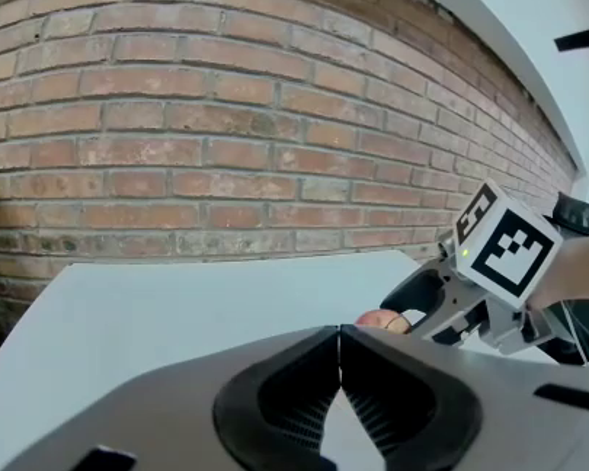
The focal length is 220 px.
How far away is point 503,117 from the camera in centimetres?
52.3

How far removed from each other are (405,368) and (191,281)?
40.1 centimetres

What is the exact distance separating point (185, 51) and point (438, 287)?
512 millimetres

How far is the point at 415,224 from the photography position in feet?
1.886

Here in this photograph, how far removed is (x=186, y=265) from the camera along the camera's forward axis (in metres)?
0.437

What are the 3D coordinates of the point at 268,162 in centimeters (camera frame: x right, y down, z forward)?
(-5.2, -13.9, 41.0)

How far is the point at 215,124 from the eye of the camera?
0.360 metres

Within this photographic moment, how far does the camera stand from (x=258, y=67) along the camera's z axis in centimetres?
33.5

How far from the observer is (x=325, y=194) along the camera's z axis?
46.6 centimetres

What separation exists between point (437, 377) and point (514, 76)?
1104 mm

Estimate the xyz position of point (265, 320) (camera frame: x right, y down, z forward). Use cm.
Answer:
(-4.6, 12.8, 32.7)

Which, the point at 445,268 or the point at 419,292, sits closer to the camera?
the point at 445,268

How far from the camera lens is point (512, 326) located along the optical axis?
11.5 centimetres

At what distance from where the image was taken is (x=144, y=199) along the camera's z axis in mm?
376

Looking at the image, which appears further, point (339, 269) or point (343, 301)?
point (339, 269)

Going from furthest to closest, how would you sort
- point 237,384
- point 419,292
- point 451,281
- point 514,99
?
point 514,99, point 419,292, point 451,281, point 237,384

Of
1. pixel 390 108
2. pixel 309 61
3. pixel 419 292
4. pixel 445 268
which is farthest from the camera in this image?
pixel 390 108

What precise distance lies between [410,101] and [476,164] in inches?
14.85

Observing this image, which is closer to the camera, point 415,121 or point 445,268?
point 445,268

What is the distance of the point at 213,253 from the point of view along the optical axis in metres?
0.450

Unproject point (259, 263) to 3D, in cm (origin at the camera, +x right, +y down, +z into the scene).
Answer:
(-7.5, 6.0, 47.3)

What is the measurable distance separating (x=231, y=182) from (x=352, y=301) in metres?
0.312

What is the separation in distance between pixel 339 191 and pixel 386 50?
34.2 cm
